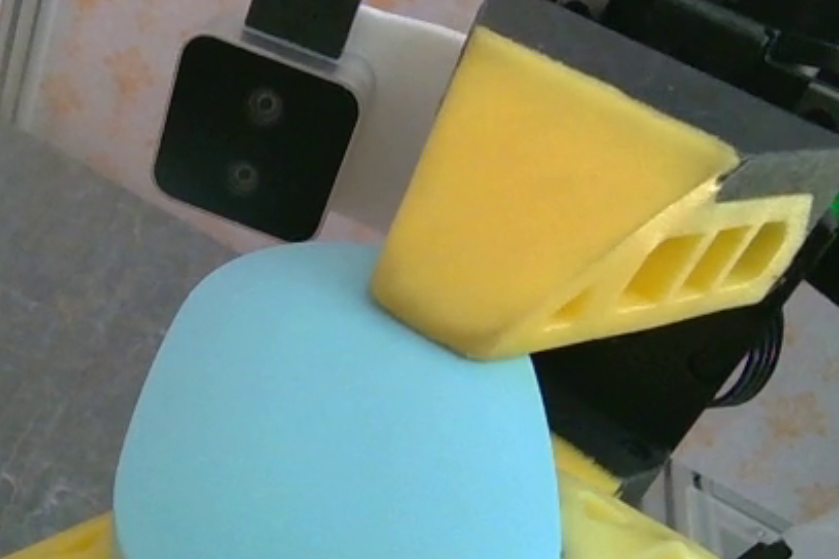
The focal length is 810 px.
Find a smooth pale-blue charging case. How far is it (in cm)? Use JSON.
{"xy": [342, 543], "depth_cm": 6.5}
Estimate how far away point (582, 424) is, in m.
0.153
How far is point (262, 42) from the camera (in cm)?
17.6
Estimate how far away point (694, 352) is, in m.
0.146
